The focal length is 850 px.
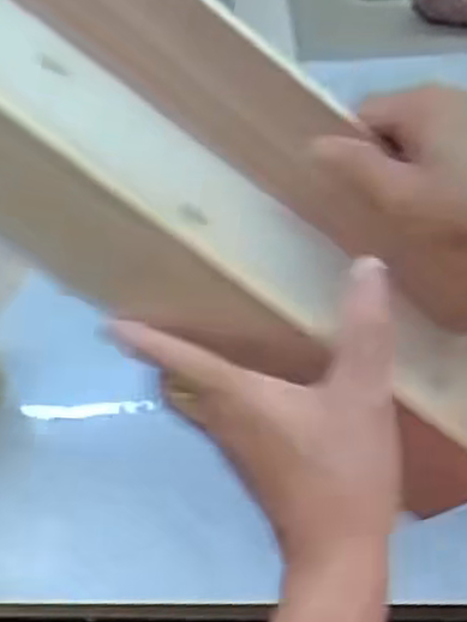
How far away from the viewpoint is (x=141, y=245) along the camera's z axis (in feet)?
1.19

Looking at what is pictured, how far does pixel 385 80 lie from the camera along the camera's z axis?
45.81 inches

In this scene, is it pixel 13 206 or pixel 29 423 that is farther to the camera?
pixel 29 423

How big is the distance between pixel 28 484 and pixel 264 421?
41.5cm

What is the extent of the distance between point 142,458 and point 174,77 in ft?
1.22

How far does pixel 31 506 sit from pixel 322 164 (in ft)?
1.31

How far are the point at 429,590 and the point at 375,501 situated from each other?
0.29 m

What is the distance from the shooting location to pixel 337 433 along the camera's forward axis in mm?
337

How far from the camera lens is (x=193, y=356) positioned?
0.38m

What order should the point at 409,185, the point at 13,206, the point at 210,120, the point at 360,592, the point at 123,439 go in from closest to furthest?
the point at 360,592, the point at 13,206, the point at 409,185, the point at 210,120, the point at 123,439

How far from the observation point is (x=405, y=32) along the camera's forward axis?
3.909 feet

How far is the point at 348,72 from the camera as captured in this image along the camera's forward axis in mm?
1148

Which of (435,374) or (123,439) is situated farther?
(123,439)

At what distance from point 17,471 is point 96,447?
6.7cm

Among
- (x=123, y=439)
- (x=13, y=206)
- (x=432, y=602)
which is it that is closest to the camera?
(x=13, y=206)

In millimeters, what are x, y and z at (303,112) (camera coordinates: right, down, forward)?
(37, -101, 446)

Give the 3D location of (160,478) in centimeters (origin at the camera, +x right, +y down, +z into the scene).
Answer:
(-6.1, 14.3, 71.6)

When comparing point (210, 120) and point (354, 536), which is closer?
point (354, 536)

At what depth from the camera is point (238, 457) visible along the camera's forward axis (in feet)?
1.18

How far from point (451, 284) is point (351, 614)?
0.24 metres

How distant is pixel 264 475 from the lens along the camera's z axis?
34.8 centimetres

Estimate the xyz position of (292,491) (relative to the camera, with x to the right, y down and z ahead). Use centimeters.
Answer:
(2.4, 7.3, 33.7)

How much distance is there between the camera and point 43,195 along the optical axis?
36.2 centimetres
